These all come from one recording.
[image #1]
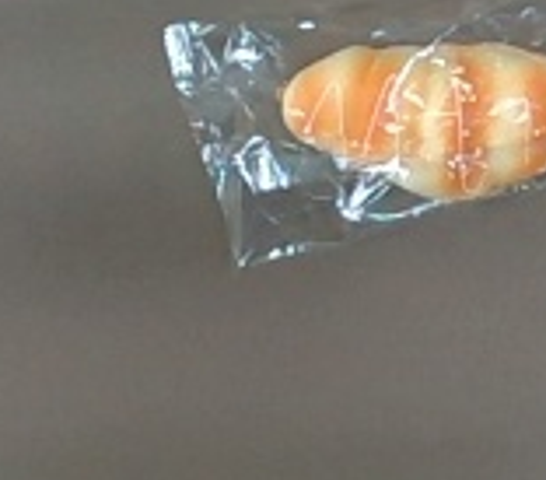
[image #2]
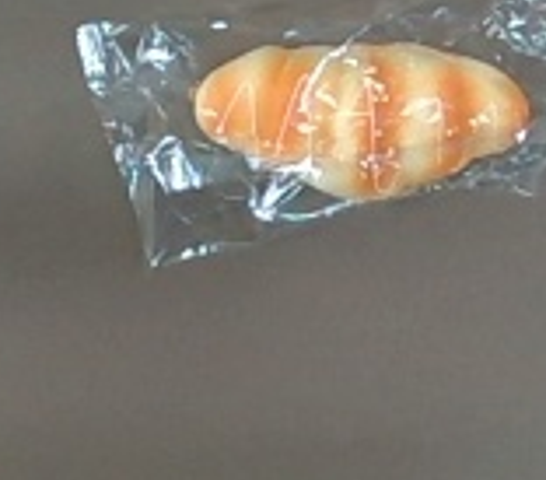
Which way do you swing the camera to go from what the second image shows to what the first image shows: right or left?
Left
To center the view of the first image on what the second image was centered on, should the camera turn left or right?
Right
